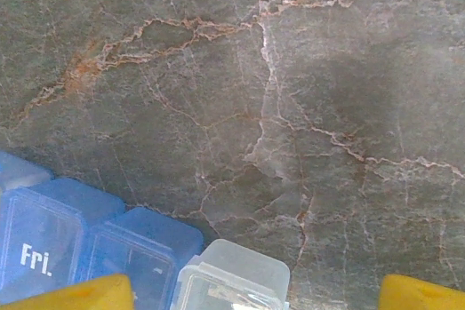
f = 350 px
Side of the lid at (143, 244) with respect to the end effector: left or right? left
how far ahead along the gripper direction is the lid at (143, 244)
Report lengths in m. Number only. 0.006
